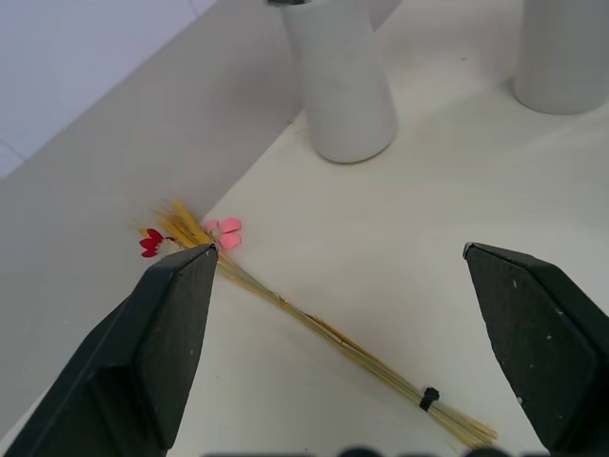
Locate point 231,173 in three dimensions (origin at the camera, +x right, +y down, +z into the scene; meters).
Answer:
(-0.078, -0.061, 0.408)

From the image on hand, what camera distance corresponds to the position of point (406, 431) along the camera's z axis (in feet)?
0.740

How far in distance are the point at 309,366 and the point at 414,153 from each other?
21.1 centimetres

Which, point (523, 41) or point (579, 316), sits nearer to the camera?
point (579, 316)

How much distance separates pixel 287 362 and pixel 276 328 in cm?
2.8

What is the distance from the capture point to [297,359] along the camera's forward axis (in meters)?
0.271

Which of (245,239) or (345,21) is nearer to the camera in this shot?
(345,21)

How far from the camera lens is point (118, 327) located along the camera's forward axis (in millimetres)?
63

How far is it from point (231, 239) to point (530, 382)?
0.981 ft

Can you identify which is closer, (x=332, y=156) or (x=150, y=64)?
(x=332, y=156)

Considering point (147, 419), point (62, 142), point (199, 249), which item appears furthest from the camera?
point (62, 142)

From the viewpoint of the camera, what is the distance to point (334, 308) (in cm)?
28.2

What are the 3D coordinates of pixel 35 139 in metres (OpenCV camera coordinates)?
(-0.399, -0.135, 0.552)

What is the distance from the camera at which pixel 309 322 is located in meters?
0.280

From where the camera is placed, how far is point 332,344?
26.7cm

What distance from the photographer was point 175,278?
0.245 feet

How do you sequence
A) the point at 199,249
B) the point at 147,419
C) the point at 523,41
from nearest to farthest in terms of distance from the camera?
the point at 147,419
the point at 199,249
the point at 523,41

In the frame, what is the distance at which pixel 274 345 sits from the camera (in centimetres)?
28.2

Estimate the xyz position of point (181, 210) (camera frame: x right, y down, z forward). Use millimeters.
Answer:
(-128, -20, 393)

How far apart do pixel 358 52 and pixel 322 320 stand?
19.8 centimetres

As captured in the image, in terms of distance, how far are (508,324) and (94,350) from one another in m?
0.082

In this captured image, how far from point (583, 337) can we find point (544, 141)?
310mm

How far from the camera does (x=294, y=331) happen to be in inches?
11.12
